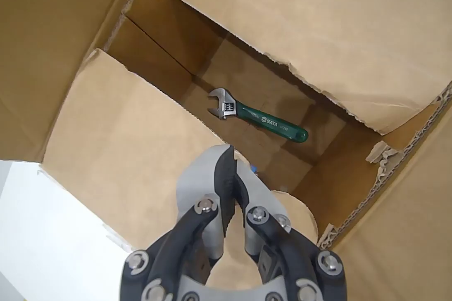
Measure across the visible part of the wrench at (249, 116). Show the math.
Physical size ≈ 15.4 cm
Opposite edges: (208, 96), (299, 142)
Size in pixels = √((299 − 208)² + (142 − 96)²) = 102 px
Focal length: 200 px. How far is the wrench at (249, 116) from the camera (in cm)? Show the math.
Distance = focal length × physical size ÷ size in pixels = 200 × 15.4 ÷ 102 = 30.2 cm
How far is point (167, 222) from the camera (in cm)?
15.3
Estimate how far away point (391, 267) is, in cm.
12.2
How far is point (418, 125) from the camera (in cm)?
12.8
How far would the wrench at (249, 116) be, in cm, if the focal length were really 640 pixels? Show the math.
Distance = focal length × physical size ÷ size in pixels = 640 × 15.4 ÷ 102 = 96.6 cm
